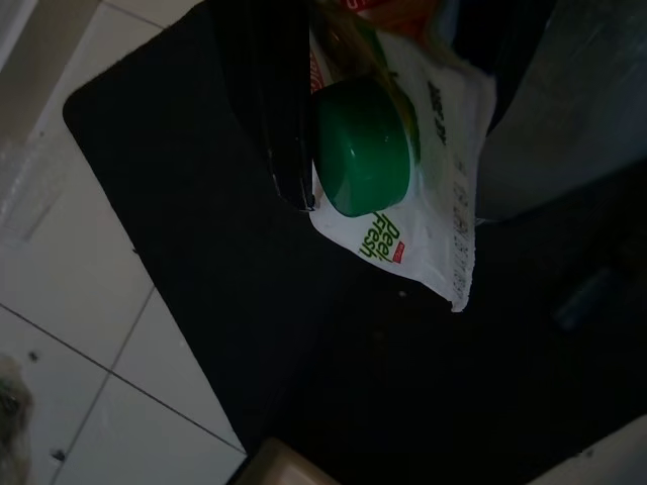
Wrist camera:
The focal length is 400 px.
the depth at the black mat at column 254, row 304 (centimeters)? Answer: about 67.9 centimetres
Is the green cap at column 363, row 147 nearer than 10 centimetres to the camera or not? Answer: yes
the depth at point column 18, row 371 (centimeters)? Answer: about 72.1 centimetres
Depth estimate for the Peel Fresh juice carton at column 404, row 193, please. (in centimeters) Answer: about 8.3 centimetres
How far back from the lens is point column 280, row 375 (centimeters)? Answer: about 66.3 centimetres
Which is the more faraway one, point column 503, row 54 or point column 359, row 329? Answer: point column 359, row 329
